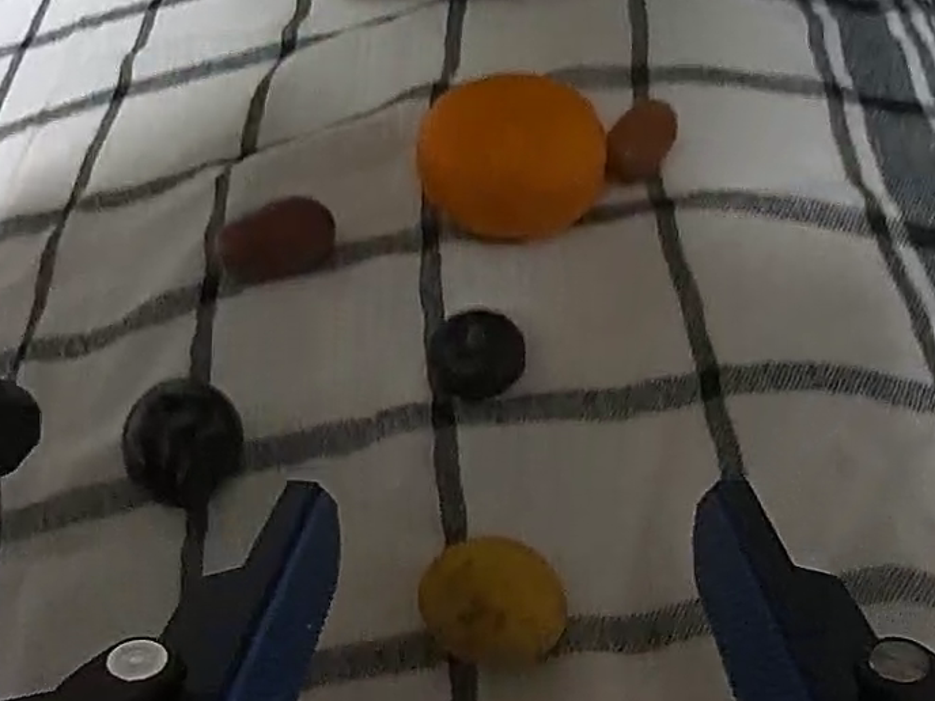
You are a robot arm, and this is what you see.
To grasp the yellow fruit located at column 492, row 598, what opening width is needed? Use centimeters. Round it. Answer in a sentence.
From the image, the width of the yellow fruit located at column 492, row 598 is estimated at 3 cm.
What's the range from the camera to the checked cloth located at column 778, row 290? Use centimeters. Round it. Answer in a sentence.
The checked cloth located at column 778, row 290 lies at roughly 20 cm from the camera.
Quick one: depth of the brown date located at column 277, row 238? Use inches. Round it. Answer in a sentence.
The camera sees the brown date located at column 277, row 238 at a depth of 8 in.
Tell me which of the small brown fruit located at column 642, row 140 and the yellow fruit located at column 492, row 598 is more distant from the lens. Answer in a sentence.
Out of the small brown fruit located at column 642, row 140 and the yellow fruit located at column 492, row 598, the one further from the camera is the small brown fruit.
